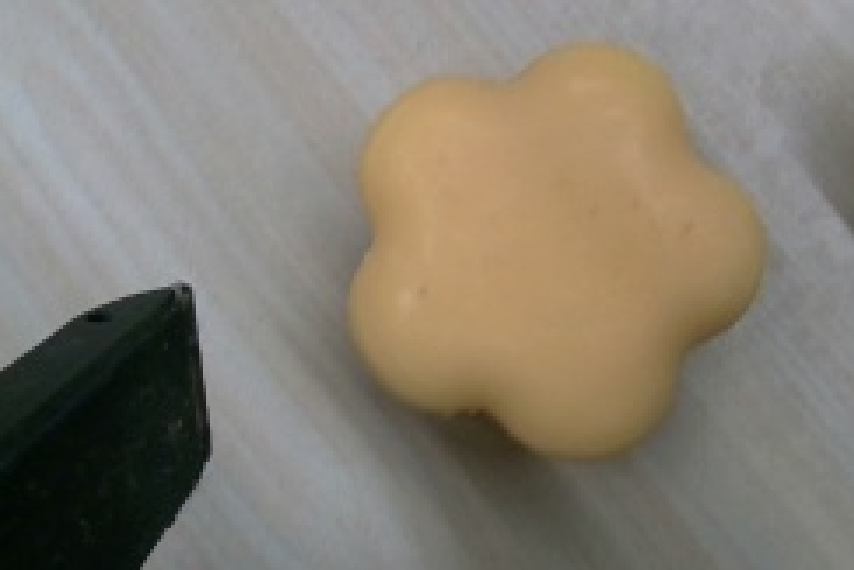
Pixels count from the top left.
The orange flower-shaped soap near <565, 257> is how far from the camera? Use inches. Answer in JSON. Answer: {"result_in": 4.3}
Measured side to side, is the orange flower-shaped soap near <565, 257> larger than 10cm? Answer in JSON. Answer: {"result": false}
